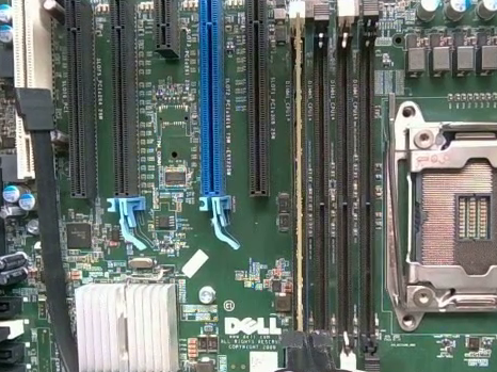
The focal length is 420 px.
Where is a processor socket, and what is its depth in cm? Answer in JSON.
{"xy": [476, 217], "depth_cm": 18.7}
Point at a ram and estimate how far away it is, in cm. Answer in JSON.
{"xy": [299, 164], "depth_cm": 18.3}
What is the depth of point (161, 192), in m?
0.197
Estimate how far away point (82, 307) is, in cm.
19.1
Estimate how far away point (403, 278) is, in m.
0.189
